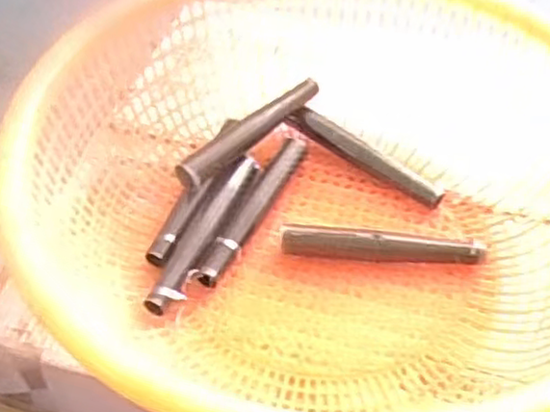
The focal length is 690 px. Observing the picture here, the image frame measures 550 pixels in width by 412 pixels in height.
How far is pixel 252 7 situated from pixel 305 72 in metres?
0.072

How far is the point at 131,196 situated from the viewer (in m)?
0.535

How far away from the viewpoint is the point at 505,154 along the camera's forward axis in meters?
0.541

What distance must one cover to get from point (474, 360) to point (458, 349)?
12 millimetres

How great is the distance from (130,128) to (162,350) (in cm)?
18.0

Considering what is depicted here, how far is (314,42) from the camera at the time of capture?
0.589 m

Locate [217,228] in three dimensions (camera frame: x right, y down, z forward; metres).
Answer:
(-0.043, 0.017, 0.511)

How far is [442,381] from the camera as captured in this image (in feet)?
1.486

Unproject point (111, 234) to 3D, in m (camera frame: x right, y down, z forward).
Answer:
(-0.119, 0.021, 0.501)

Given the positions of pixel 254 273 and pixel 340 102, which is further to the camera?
pixel 340 102

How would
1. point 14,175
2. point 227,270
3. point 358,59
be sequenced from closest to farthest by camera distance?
1. point 14,175
2. point 227,270
3. point 358,59

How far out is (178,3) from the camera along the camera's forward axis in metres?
0.535

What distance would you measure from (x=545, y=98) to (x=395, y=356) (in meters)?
0.221

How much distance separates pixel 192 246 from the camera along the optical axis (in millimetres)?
501

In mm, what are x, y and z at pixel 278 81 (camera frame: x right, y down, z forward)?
(3, -108, 601)

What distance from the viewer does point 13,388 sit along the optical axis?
1.625 feet

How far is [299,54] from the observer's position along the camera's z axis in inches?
23.36

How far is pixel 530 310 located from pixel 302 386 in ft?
0.531

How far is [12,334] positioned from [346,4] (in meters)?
0.365

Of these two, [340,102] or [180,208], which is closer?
[180,208]

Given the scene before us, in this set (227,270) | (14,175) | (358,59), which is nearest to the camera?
(14,175)

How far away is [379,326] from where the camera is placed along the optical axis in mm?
479
